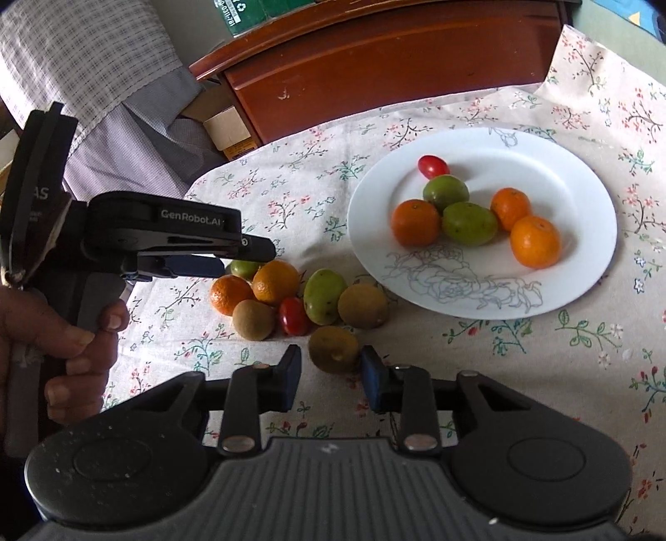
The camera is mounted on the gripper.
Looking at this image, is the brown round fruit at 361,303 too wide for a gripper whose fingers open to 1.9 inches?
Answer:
No
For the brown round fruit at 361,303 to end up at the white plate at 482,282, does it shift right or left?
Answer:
Right
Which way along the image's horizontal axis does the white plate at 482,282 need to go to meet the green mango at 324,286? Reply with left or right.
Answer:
Left
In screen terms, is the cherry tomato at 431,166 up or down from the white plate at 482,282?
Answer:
Up
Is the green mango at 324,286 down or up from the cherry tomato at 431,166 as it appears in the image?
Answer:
Down
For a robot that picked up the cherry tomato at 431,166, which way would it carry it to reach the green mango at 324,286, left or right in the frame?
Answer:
Left
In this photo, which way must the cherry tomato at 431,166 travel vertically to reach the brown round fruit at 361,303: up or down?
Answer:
Down
